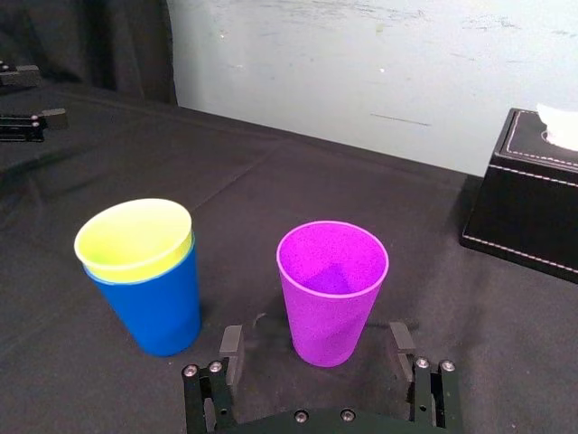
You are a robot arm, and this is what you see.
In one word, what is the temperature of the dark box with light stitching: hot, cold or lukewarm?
Unknown

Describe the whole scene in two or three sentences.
Several brightly coloured cups stand on a surface covered with dark cloth, and the open jaws of a gripper reach in from the bottom edge. A black box with light stitching and something white on top sits at the right, in front of a pale, scuffed wall. At the left edge, part of another dark mechanical device can be seen.

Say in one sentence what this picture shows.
A robot gripper is positioned in front of some colourful cups on a dark cloth, with a black box off to the right.

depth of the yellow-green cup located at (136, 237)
23.4 cm

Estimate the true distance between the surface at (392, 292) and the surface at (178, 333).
16.7 cm

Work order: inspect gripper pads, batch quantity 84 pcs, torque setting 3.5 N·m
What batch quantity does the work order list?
84 pcs

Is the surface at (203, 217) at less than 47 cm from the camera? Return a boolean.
true

